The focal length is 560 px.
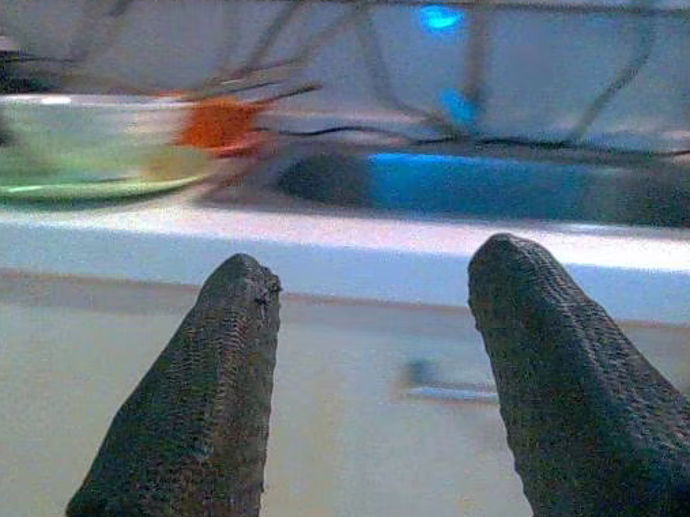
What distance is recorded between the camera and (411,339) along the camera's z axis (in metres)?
0.391

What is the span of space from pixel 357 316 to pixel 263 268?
29.1 centimetres

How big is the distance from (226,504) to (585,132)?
0.890m

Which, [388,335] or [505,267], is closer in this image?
[505,267]

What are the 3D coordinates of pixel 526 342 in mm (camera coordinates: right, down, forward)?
(26, 12, 82)

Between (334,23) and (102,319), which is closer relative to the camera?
(102,319)

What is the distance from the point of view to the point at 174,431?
0.204ft

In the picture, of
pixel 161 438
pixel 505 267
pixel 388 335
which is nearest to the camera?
pixel 161 438

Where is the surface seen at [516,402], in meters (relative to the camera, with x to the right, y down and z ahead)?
(0.026, 0.022, 0.084)

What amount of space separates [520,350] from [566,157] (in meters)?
0.777

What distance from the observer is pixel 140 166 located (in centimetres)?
49.7

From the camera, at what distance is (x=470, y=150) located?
0.801 metres

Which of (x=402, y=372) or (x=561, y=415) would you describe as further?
(x=402, y=372)

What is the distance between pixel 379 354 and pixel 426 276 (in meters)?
0.071

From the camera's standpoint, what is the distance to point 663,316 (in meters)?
0.364

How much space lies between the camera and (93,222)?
396mm

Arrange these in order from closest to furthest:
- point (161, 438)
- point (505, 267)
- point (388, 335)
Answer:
point (161, 438), point (505, 267), point (388, 335)

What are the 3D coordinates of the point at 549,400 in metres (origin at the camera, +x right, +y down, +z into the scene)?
(0.027, 0.019, 0.073)

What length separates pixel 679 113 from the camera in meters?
0.820

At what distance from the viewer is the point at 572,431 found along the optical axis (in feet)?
0.219

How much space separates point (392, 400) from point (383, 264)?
11.1cm

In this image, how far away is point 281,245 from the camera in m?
0.375
